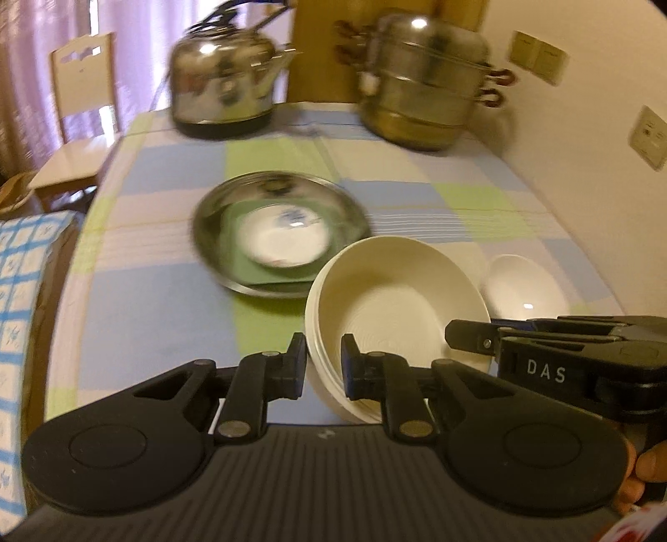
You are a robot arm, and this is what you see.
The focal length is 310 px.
Give me the range from the camera to the point at (x=199, y=340).
1: 13 centimeters 2: 27 centimeters
Answer: 2: 27 centimeters
Is the camera closer to the kettle at (x=225, y=84) than to the point at (x=185, y=16)?
1: No 2: Yes
Answer: 2: Yes
hey which is further back, the point at (x=220, y=241) or the point at (x=577, y=282)
1: the point at (x=577, y=282) 2: the point at (x=220, y=241)
Answer: 1: the point at (x=577, y=282)
I'd like the distance from the camera to the point at (x=552, y=141).
1: 100 centimeters 2: 50 centimeters
Answer: 2: 50 centimeters
I'd like the distance from the camera to the point at (x=545, y=267).
1: 42 centimeters 2: 85 centimeters 3: 357 centimeters 4: 174 centimeters
Answer: 1: 42 centimeters
